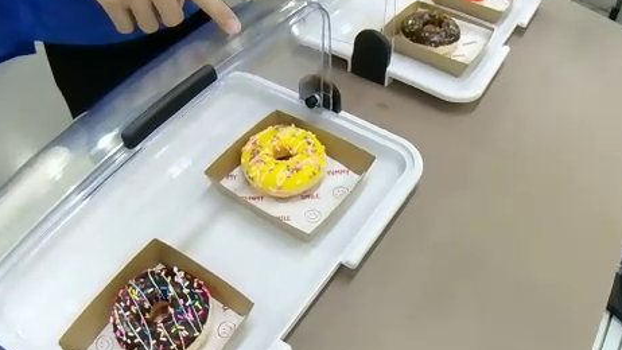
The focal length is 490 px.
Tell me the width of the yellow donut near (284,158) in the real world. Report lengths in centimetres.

About 9.2 centimetres, judging by the image.

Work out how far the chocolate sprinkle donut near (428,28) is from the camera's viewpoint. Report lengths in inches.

The depth is 26.6 inches.

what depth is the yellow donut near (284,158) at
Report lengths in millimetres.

Estimated at 556 millimetres.

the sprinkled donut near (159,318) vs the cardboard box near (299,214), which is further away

Probably the cardboard box.

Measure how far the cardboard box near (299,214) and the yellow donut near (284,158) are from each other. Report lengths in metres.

approx 0.080 metres

